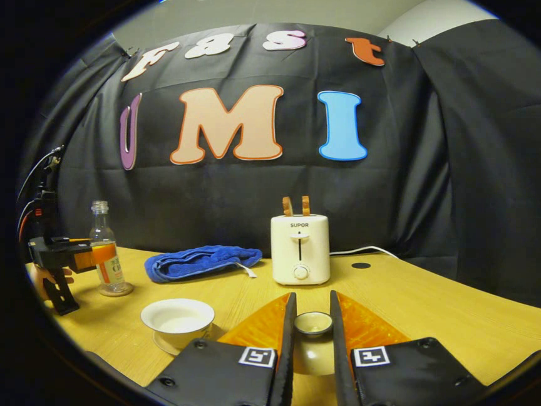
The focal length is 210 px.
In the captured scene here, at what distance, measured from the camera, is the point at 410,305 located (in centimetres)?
24.3

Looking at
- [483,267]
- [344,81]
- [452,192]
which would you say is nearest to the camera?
[483,267]

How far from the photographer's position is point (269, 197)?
0.68 m

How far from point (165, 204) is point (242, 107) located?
18.81 inches

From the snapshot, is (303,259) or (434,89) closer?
(303,259)

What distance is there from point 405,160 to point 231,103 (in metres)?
0.69

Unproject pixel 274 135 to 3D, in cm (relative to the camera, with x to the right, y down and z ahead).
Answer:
(0.5, -26.5, 66.1)

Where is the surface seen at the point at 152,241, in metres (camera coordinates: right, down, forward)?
(-0.479, 0.163, 0.690)

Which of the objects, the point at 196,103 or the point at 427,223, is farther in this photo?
the point at 196,103

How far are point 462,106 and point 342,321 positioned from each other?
0.92 meters

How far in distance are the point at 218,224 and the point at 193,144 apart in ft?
1.08

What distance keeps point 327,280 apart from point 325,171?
408 millimetres

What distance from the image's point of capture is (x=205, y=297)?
14.60 inches

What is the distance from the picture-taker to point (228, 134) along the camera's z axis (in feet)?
2.15

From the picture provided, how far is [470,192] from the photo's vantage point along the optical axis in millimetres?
434

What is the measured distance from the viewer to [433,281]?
31.4cm

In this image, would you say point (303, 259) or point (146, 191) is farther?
point (146, 191)

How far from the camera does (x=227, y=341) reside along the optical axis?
73 mm

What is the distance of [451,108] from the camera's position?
48.0cm

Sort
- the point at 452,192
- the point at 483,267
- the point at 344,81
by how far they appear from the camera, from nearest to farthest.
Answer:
the point at 483,267, the point at 452,192, the point at 344,81

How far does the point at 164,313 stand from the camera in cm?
18.9

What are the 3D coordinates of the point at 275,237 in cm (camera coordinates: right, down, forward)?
(0.9, 9.1, 45.9)

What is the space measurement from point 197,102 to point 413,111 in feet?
2.81
